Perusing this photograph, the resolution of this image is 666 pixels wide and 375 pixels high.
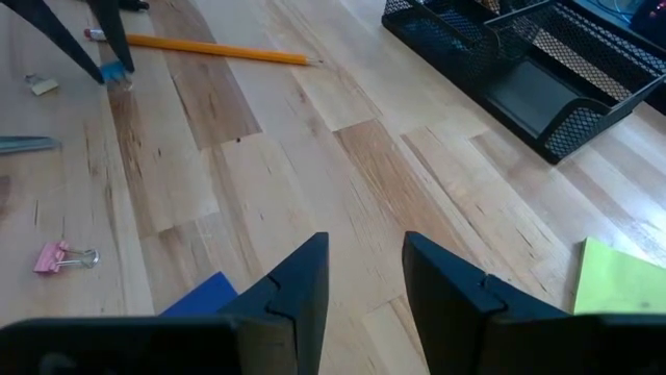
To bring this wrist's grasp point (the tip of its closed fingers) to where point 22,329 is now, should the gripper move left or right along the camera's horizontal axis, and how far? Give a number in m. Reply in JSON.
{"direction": "left", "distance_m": 0.043}

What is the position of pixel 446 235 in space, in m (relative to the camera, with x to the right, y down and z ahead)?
(0.063, 0.028, 0.200)

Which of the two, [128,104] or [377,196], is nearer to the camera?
[377,196]

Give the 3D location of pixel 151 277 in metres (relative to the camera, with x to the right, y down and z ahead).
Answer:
(-0.095, 0.044, 0.169)

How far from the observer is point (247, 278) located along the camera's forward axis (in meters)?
0.17

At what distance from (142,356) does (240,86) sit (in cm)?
24.7

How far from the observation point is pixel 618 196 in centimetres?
23.1

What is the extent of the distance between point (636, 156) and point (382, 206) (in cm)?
21.0

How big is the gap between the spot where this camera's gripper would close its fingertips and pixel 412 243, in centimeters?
1.6

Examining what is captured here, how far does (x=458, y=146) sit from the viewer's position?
0.24 meters

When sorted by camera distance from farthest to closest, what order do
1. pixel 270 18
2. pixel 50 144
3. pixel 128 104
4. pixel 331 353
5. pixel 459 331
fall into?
pixel 270 18, pixel 128 104, pixel 50 144, pixel 331 353, pixel 459 331

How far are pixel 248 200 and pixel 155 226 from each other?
0.05 metres

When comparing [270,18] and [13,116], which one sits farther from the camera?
[270,18]

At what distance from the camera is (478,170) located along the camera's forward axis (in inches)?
9.15

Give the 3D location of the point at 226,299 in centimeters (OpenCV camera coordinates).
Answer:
(-5.4, 5.3, 16.0)

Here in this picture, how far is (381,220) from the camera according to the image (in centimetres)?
20.2

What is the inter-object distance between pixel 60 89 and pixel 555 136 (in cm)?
35.1

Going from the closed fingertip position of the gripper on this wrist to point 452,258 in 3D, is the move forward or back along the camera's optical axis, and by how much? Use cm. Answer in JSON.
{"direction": "back", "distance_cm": 2.5}

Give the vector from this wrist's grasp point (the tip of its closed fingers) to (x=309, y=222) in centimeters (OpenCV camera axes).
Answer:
(-2.8, 0.1, 8.7)

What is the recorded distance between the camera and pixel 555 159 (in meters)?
0.24

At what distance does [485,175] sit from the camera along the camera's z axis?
0.756 feet

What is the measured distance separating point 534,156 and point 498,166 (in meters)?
0.03

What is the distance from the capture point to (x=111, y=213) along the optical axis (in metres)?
0.19

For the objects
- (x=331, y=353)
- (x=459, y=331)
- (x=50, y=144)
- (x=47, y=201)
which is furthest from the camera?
(x=50, y=144)

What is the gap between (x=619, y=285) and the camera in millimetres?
187
